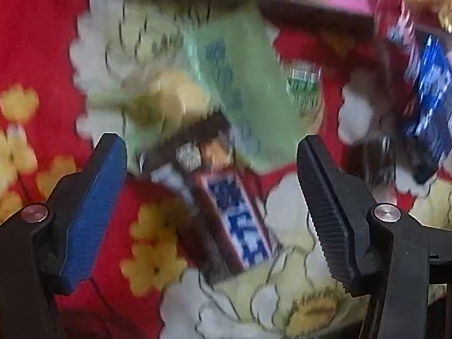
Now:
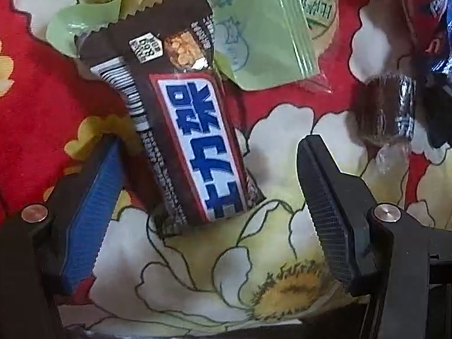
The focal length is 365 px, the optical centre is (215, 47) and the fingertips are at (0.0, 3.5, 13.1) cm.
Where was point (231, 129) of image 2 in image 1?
[253, 202]
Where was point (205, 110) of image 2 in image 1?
[235, 195]
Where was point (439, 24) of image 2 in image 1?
[413, 89]
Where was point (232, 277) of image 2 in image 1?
[266, 307]
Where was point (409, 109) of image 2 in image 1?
[390, 161]
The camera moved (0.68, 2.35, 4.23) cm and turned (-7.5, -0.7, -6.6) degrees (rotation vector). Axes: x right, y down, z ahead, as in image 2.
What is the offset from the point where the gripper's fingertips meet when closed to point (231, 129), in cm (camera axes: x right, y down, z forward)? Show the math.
In image 1: (253, 202)
Lens distortion: too large to triangulate
Estimated depth ≈ 11.1 cm
Right of the camera = (x - centre x) × depth / focal length = (231 - 215) × 11.1 / 365 = 0.5 cm
Down from the camera = (y - centre y) × depth / focal length = (129 - 47) × 11.1 / 365 = 2.5 cm
From the fingertips = (right, down, depth) - fingertips = (0.5, 2.5, 11.1) - (0.0, 3.5, 13.1) = (0.5, -1.0, -2.0) cm
Between the fingers? maybe
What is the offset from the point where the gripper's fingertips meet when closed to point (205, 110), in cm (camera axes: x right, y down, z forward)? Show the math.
In image 1: (235, 195)
Lens distortion: too large to triangulate
Estimated depth ≈ 10.5 cm
Right of the camera = (x - centre x) × depth / focal length = (205 - 215) × 10.5 / 365 = -0.3 cm
Down from the camera = (y - centre y) × depth / focal length = (110 - 47) × 10.5 / 365 = 1.8 cm
From the fingertips = (right, down, depth) - fingertips = (-0.3, 1.8, 10.5) - (0.0, 3.5, 13.1) = (-0.3, -1.7, -2.6) cm
Between the fingers? no
